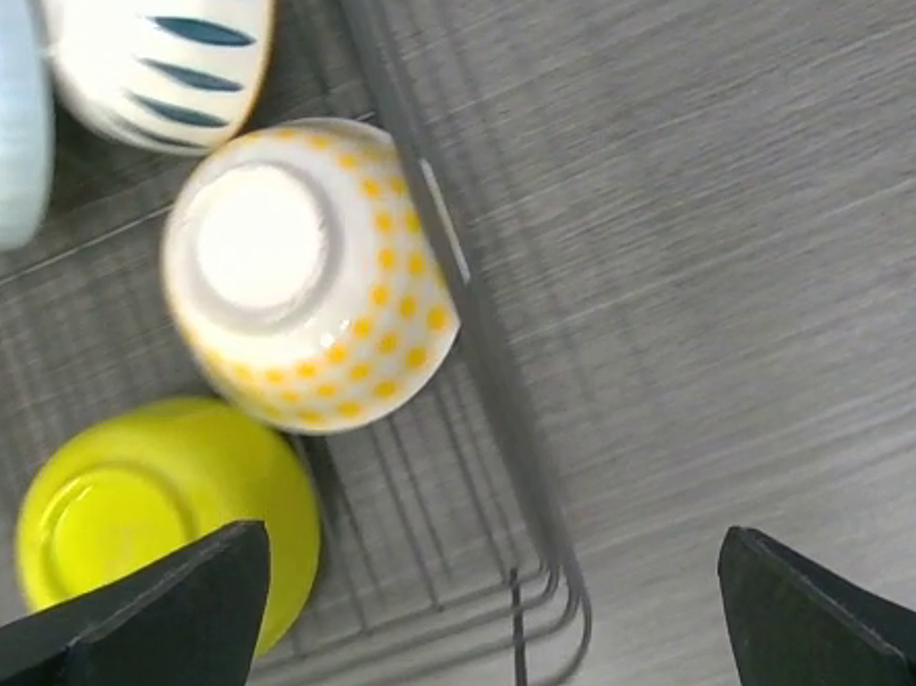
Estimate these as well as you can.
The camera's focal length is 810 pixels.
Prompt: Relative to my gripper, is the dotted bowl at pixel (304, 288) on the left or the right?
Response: It's left for the dotted bowl at pixel (304, 288).

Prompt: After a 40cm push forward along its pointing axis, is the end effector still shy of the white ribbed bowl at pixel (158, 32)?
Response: No.

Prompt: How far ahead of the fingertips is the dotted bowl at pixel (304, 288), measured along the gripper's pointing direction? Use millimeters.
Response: 125mm.

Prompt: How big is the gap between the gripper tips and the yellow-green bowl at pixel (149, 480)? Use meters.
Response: Around 0.173m to the yellow-green bowl at pixel (149, 480).

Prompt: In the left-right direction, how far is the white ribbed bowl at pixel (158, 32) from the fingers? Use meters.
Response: Should be 0.105m left.

